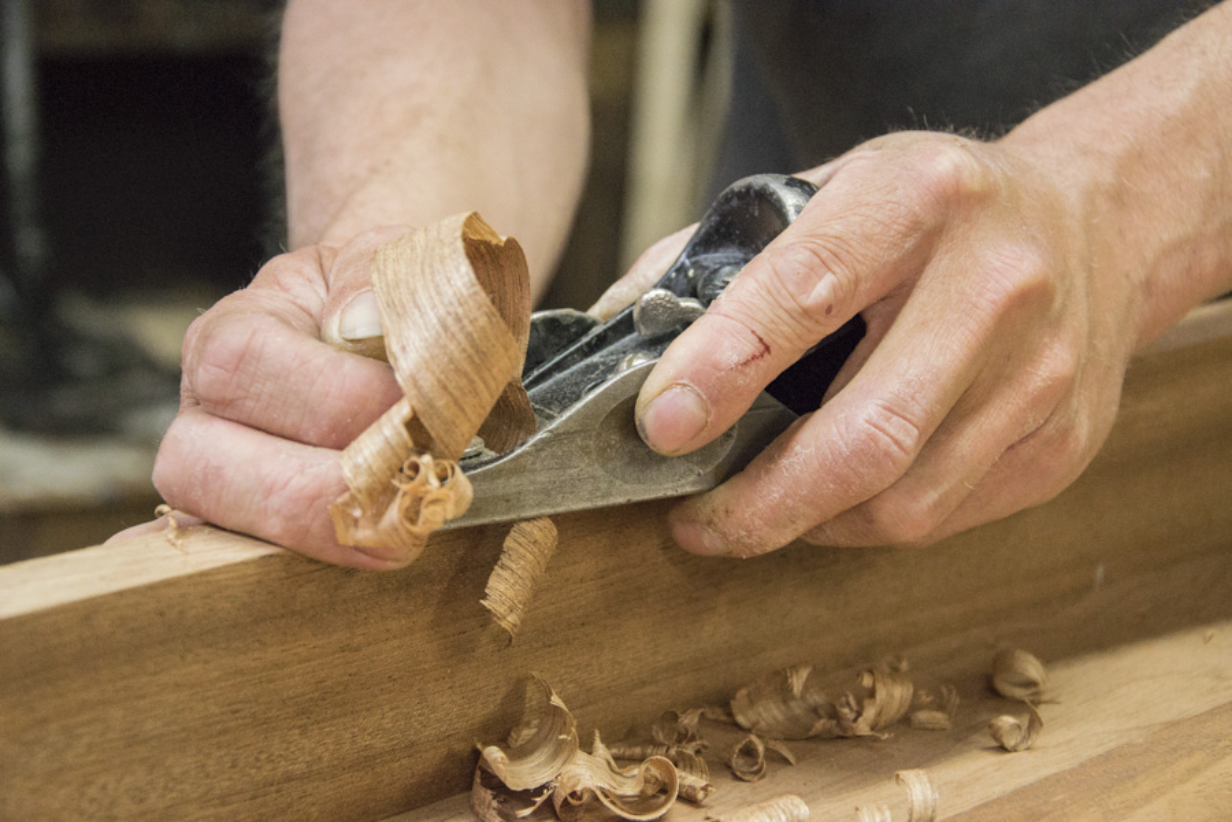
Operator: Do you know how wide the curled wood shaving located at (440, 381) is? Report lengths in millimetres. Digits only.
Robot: 34
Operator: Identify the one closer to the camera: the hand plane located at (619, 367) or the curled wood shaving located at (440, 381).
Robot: curled wood shaving
